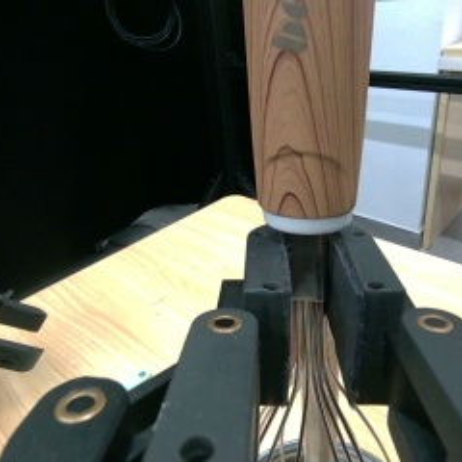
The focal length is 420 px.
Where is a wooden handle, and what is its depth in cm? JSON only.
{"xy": [307, 33], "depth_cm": 7.7}
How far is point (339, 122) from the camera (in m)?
0.085
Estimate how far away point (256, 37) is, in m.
0.081
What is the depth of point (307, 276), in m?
0.101
